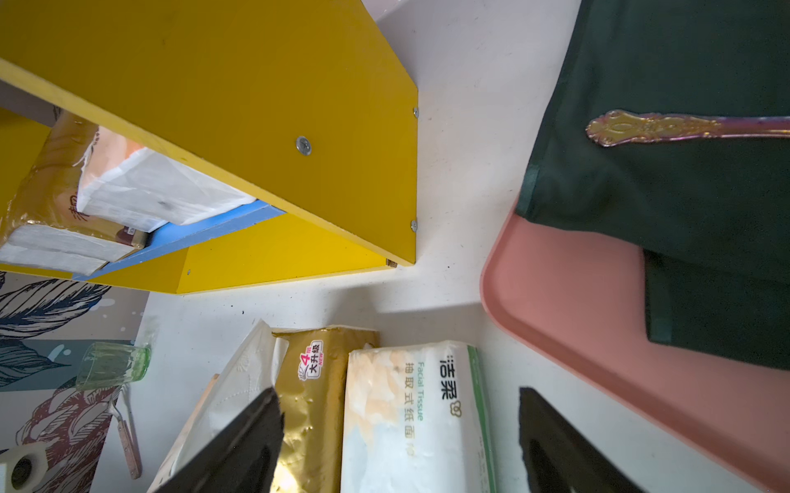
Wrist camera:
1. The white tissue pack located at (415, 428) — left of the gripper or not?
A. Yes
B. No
B. No
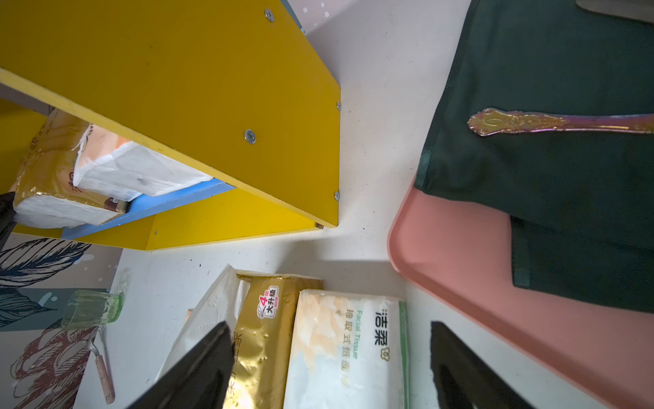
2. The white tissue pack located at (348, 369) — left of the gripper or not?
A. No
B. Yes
A. No
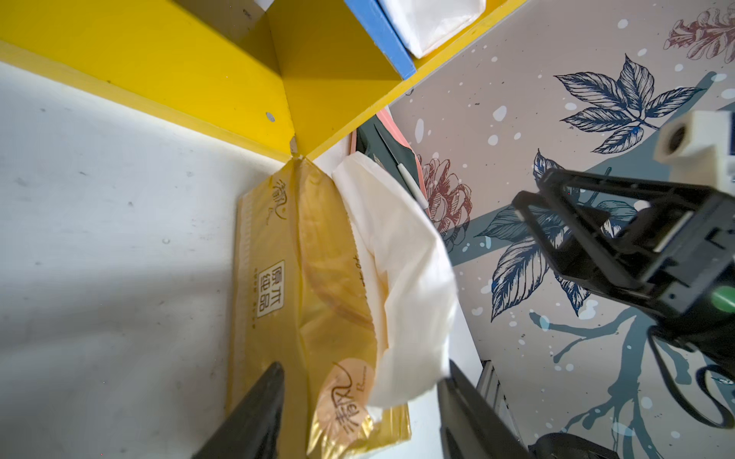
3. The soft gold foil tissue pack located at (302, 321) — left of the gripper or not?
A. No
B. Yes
B. Yes
